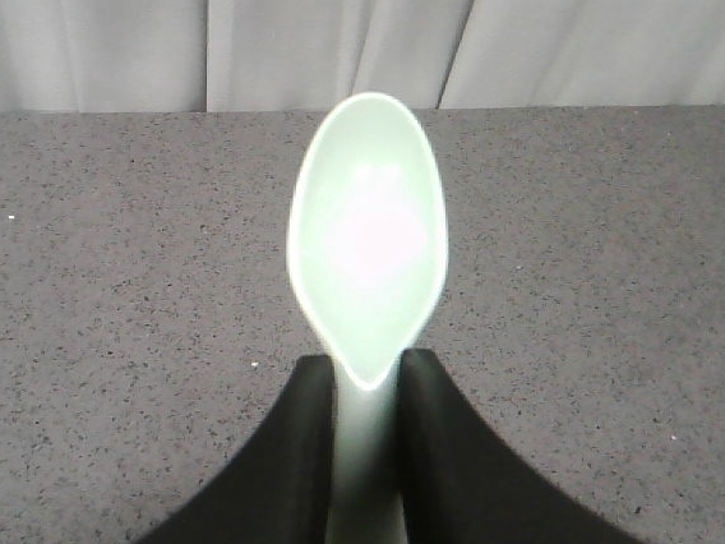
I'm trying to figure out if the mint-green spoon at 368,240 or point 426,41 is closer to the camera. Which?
The nearer one is the mint-green spoon at 368,240.
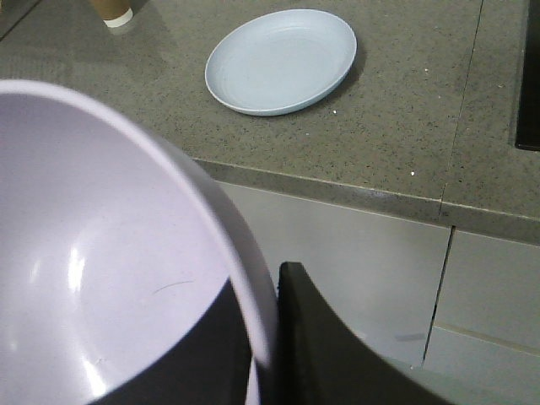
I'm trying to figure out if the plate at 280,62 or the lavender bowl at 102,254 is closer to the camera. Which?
The nearer one is the lavender bowl.
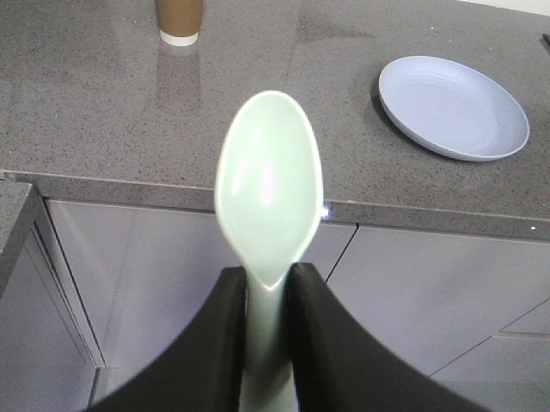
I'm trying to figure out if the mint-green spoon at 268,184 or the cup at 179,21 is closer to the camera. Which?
The nearer one is the mint-green spoon.
